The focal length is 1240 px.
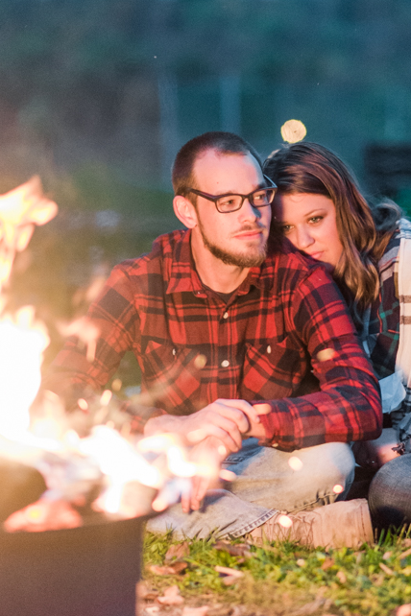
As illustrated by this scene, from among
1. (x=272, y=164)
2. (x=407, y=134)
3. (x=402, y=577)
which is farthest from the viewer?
(x=407, y=134)

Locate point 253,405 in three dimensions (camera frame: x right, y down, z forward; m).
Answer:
(0.17, 0.33, 4.28)

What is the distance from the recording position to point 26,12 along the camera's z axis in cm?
6515

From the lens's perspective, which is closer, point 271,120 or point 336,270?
point 336,270

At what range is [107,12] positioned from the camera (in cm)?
6666

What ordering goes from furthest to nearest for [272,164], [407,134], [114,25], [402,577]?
[114,25]
[407,134]
[272,164]
[402,577]

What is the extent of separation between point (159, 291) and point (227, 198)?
529 millimetres

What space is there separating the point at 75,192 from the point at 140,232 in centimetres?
678

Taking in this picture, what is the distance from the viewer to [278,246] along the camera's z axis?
4806mm

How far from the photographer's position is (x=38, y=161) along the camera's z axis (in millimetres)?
19039

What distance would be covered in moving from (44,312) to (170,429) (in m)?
6.22

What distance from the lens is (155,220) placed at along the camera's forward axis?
19359 millimetres

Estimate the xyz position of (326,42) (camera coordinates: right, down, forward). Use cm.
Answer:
(594, -1313, 6084)

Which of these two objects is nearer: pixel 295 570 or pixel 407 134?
pixel 295 570

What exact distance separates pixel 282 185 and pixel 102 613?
2108mm

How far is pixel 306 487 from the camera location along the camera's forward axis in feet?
15.1

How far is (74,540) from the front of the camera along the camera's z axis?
3.16m

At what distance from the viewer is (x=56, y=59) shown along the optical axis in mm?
55621

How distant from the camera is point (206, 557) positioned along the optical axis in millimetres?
4578

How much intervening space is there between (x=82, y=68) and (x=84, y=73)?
0.37 meters

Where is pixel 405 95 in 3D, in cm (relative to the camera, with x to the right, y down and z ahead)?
(684, -728, 4205)

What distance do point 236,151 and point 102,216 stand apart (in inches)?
588

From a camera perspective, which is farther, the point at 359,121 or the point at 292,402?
the point at 359,121
